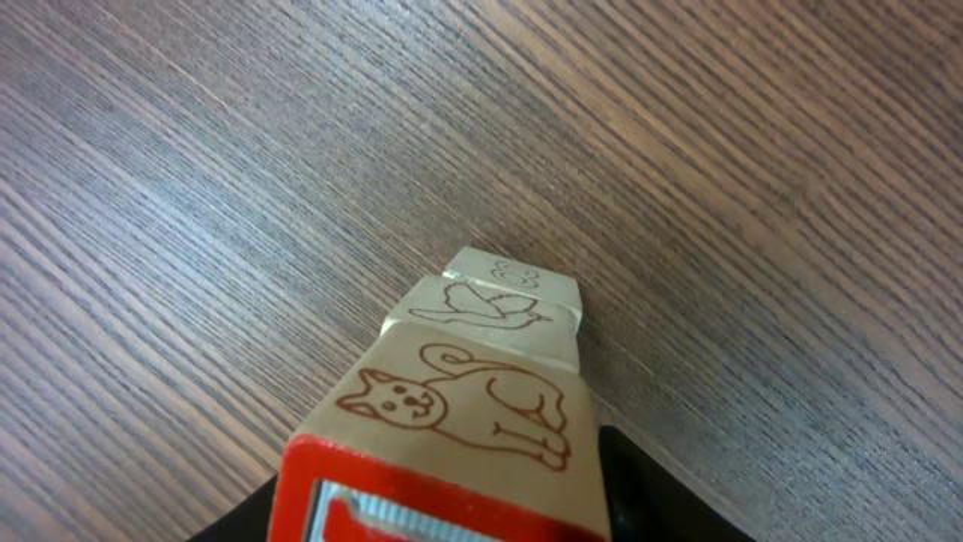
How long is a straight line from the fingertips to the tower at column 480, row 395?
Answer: I'd put it at 3.7 cm.
